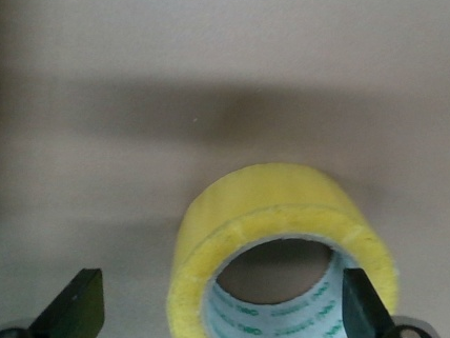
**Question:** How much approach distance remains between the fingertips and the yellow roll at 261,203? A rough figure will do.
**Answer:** 2 cm

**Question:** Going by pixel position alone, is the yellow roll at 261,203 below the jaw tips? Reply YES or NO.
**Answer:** NO

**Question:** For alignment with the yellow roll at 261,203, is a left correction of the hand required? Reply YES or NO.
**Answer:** NO

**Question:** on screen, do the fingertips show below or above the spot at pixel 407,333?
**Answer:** above

